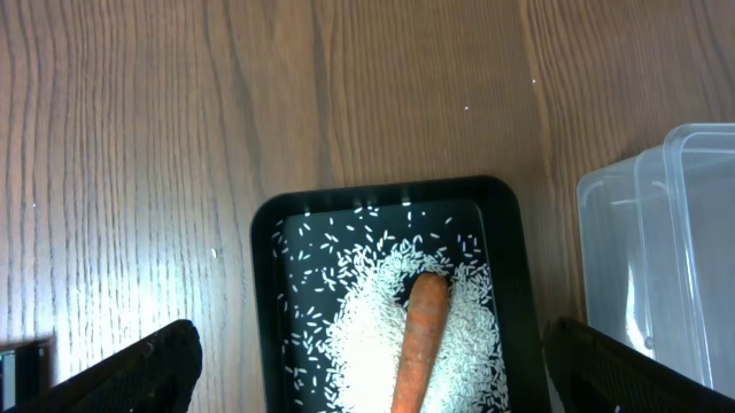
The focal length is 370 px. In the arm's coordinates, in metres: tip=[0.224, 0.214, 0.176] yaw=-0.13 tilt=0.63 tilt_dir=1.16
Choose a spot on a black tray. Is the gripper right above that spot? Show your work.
Black tray: at (476, 199)
Going straight down, the gripper lands at: (317, 287)
Gap right in the picture ≈ 0.123 m
Gap up in the picture ≈ 0.070 m
Picture right, in the arm's axes = (cos(yaw), sin(yaw)) = (cos(-0.13), sin(-0.13)) = (0.992, -0.130)
Picture up, in the arm's axes = (-sin(yaw), cos(yaw)) = (0.130, 0.992)
Move = gap right × picture right + gap up × picture up = 0.123 × (0.992, -0.130) + 0.070 × (0.130, 0.992) = (0.131, 0.053) m
New position = tip + move = (0.224, 0.214) + (0.131, 0.053) = (0.355, 0.267) m
Distance to move = √(0.131² + 0.053²) = 0.141 m
Lined up (within 0.02 m)? 0.141 ≥ 0.02, so no
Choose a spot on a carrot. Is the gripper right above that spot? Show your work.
Carrot: at (430, 291)
Going straight down, the gripper lands at: (317, 287)
Gap right in the picture ≈ 0.078 m
Gap up in the picture ≈ -0.002 m
Picture right, in the arm's axes = (cos(yaw), sin(yaw)) = (cos(-0.13), sin(-0.13)) = (0.992, -0.130)
Picture up, in the arm's axes = (-sin(yaw), cos(yaw)) = (0.130, 0.992)
Move = gap right × picture right + gap up × picture up = 0.078 × (0.992, -0.130) + (-0.002) × (0.130, 0.992) = (0.077, -0.012) m
New position = tip + move = (0.224, 0.214) + (0.077, -0.012) = (0.301, 0.202) m
Distance to move = √(0.077² + (-0.012)²) = 0.078 m
Lined up (within 0.02 m)? 0.078 ≥ 0.02, so no
